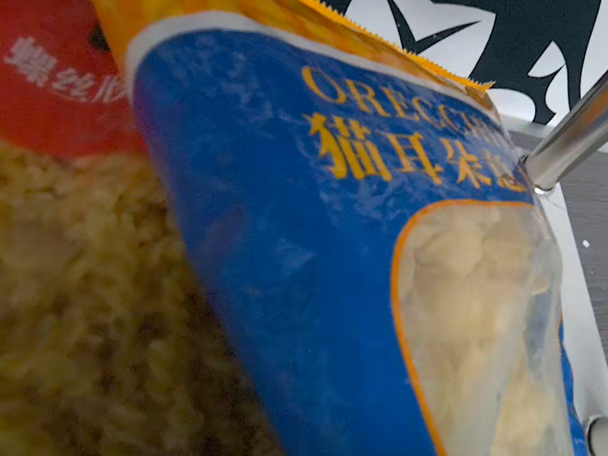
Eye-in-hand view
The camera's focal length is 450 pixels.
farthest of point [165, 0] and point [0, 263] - point [0, 263]
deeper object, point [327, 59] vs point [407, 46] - point [407, 46]
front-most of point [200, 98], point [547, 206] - point [200, 98]
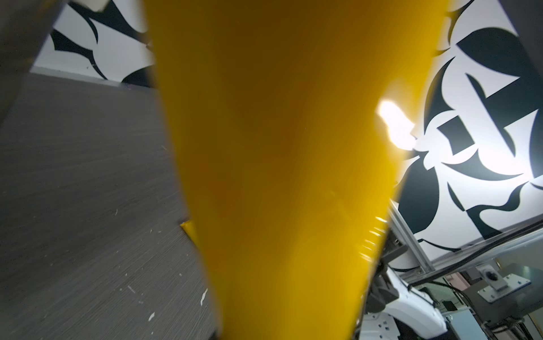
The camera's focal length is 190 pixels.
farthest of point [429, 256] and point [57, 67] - point [429, 256]
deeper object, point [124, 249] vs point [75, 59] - point [75, 59]
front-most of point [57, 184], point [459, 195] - point [57, 184]
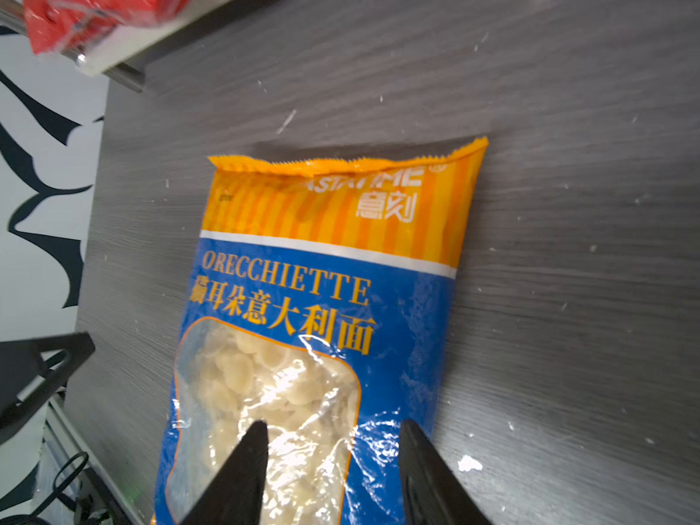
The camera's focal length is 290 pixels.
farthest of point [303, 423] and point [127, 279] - point [127, 279]
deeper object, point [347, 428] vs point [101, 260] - point [101, 260]
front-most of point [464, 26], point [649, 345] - point [649, 345]
